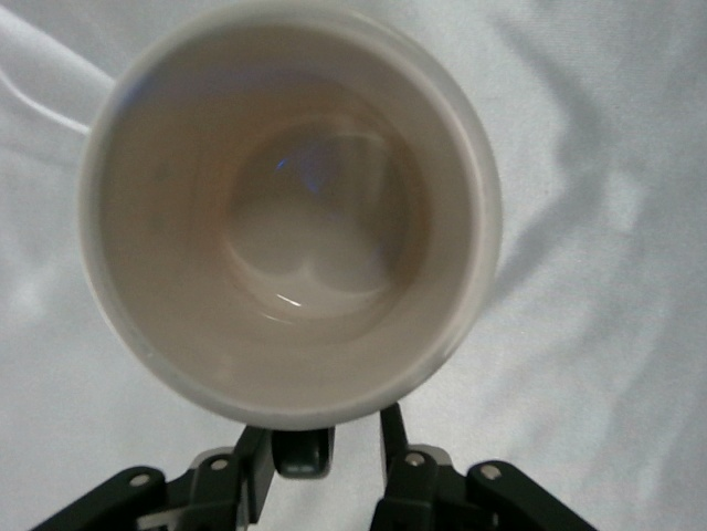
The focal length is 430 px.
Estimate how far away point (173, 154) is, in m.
0.122
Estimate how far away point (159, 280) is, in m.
0.118
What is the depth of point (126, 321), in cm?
10.5
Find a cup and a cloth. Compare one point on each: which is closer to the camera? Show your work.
Cup: pixel (291, 198), depth: about 16.5 cm
Cloth: pixel (576, 382), depth: about 18.9 cm
Comparison: 16.5 < 18.9
Closer to the camera: cup
